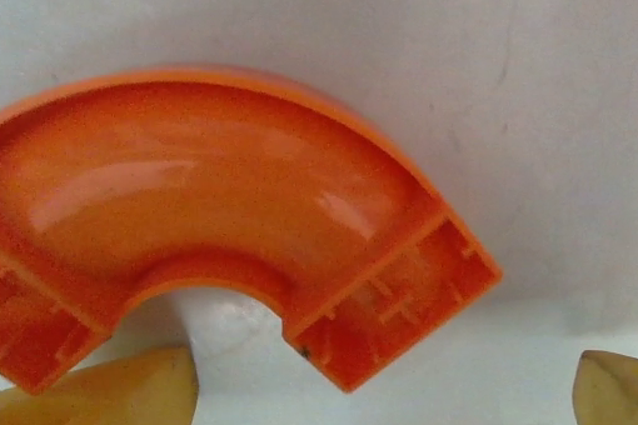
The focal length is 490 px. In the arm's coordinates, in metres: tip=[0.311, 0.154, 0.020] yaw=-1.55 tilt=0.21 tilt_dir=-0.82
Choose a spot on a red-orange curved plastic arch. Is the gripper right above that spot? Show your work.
Red-orange curved plastic arch: at (135, 185)
Going straight down, the gripper lands at: (381, 355)
Gap right in the image ≈ -0.037 m
Gap up in the image ≈ 0.041 m
Image right, in the arm's axes = (cos(yaw), sin(yaw)) = (cos(-1.55), sin(-1.55)) = (0.021, -1.000)
Image up, in the arm's axes = (-sin(yaw), cos(yaw)) = (1.000, 0.021)
Move = gap right * image right + gap up * image up = -0.037 * (0.021, -1.000) + 0.041 * (1.000, 0.021) = (0.040, 0.038) m
Goal = tip + move = (0.311, 0.154) + (0.040, 0.038) = (0.351, 0.192) m
Length of the move = sqrt(0.040^2 + 0.038^2) = 0.055 m
Lined up (within 0.02 m)? 0.055 >= 0.02, so no
